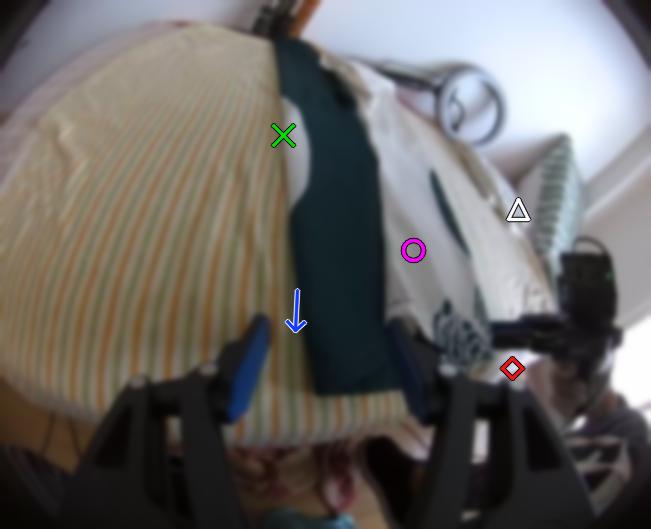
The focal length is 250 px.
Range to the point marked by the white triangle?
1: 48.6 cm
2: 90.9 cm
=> 1
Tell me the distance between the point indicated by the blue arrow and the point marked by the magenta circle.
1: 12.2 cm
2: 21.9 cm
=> 1
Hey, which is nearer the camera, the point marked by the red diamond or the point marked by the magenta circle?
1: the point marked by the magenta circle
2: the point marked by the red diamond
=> 1
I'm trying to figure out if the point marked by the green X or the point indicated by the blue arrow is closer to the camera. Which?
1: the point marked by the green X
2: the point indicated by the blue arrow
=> 2
